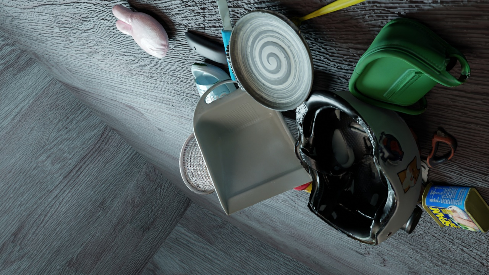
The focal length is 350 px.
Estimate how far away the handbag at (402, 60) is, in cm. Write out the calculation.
Edges: (385, 25), (462, 83)
Physical span ~ 13.1 cm
Apparent span = sqrt((462 - 385)**2 + (83 - 25)**2) = 96 px
Distance = focal length * physical span / apparent span = 350 * 13.1 / 96 = 47.8 cm
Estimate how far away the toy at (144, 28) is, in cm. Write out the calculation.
Edges: (114, 6), (168, 50)
Physical span ~ 16.9 cm
Apparent span = sqrt((168 - 114)**2 + (50 - 6)**2) = 70 px
Distance = focal length * physical span / apparent span = 350 * 16.9 / 70 = 84.5 cm
